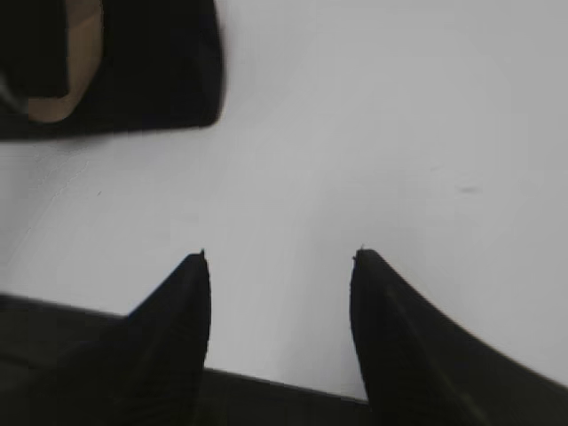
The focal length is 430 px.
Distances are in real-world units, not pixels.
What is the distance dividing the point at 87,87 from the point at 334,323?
0.27 metres

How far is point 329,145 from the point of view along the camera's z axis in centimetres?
39.2

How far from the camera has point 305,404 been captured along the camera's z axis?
0.952ft

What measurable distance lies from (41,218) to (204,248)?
0.476 feet

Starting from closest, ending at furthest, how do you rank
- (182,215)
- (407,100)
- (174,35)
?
(174,35), (182,215), (407,100)

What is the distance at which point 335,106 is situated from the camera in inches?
16.30

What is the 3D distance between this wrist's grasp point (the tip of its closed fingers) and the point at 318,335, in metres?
0.20

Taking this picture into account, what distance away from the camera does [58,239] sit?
36.0 centimetres

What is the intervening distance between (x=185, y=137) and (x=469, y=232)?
0.854 feet

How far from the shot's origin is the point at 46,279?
343 mm

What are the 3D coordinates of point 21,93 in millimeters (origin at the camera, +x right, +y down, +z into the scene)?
(-218, -85, 363)

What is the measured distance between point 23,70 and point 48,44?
3.5 cm

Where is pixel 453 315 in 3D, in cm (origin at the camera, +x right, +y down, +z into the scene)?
(11.9, 8.5, 31.3)

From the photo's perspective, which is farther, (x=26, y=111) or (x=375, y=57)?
(x=375, y=57)

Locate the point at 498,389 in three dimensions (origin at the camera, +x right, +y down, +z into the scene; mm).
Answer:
(30, 27, 62)

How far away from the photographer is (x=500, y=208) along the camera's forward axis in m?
0.35

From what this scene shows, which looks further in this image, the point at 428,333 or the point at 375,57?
the point at 375,57

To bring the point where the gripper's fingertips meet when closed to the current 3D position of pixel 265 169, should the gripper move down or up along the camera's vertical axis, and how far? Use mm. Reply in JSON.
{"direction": "up", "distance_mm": 49}

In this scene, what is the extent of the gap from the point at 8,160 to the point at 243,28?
267 millimetres

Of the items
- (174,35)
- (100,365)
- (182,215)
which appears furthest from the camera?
(182,215)

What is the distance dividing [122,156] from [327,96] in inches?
7.88

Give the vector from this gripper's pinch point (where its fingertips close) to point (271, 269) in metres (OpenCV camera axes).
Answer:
(-0.010, 0.031, 0.215)

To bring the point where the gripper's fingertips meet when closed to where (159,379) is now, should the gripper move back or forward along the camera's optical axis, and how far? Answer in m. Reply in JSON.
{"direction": "back", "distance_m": 0.048}

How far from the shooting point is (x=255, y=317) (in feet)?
1.05

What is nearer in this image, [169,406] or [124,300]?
[169,406]

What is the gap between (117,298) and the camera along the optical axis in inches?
13.06

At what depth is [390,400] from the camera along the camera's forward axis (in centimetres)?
8.9
